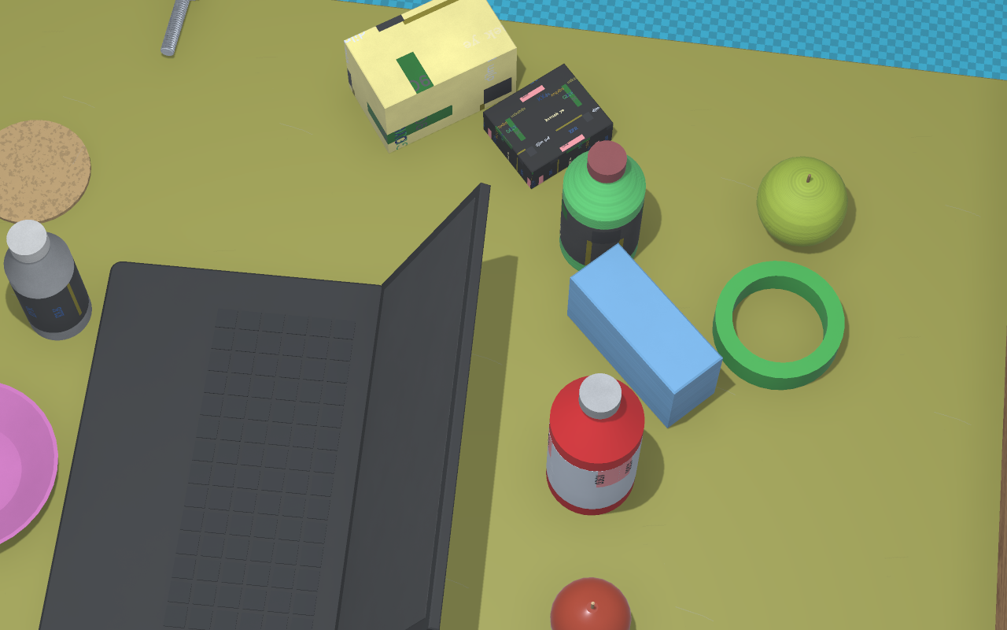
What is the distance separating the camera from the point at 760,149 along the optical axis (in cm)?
172.9

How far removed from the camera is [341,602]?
1.543 metres

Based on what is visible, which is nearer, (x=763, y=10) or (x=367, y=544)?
(x=367, y=544)

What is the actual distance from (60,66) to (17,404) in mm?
320

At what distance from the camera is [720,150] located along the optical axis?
68.02 inches

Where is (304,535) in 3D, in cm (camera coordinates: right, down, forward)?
(-15.2, 16.8, 157.1)

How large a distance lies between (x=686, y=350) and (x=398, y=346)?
220 mm

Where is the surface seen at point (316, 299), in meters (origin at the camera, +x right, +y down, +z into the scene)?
(-0.150, -0.012, 1.655)

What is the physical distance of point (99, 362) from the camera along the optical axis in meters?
1.631

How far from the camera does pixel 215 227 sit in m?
1.695

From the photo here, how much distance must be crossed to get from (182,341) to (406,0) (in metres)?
1.117

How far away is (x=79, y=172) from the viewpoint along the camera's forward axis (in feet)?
5.615

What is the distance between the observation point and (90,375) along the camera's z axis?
162.6 cm

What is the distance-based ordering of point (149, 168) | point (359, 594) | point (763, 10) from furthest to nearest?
point (763, 10)
point (149, 168)
point (359, 594)

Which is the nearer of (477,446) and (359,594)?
(359,594)

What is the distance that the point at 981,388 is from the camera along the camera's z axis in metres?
1.638

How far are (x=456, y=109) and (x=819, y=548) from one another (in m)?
0.470

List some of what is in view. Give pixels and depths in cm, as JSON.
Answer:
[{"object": "bottle", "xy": [594, 444], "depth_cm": 148.1}, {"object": "bolt", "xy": [174, 27], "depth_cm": 175.4}]
